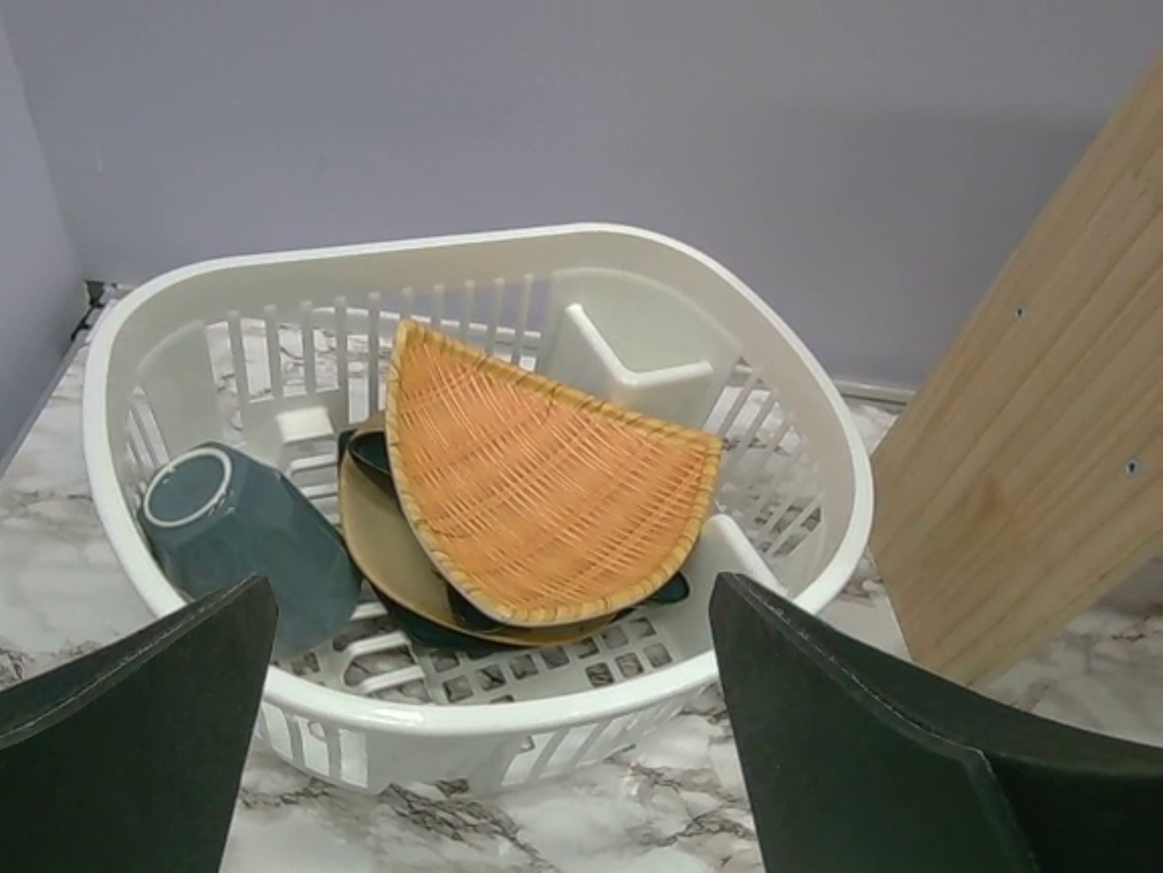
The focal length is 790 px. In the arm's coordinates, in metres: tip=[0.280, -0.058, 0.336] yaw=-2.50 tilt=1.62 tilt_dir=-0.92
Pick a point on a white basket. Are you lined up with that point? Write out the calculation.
White basket: pixel (255, 352)
Where the gripper would land if it went straight down: below the image
Gap right in the image ≈ -0.133 m
Gap up in the image ≈ 0.327 m
Image right, in the arm's axes = (cos(yaw), sin(yaw)) = (cos(-2.50), sin(-2.50)) = (-0.801, -0.598)
Image up, in the arm's axes = (-sin(yaw), cos(yaw)) = (0.598, -0.801)
Move = gap right × image right + gap up × image up = -0.133 × (-0.801, -0.598) + 0.327 × (0.598, -0.801) = (0.302, -0.182) m
Target = tip + move = (0.280, -0.058) + (0.302, -0.182) = (0.582, -0.240) m
Length of the move = √(0.302² + (-0.182)²) = 0.353 m
Lined up (within 0.02 m)? 0.353 ≥ 0.02, so no
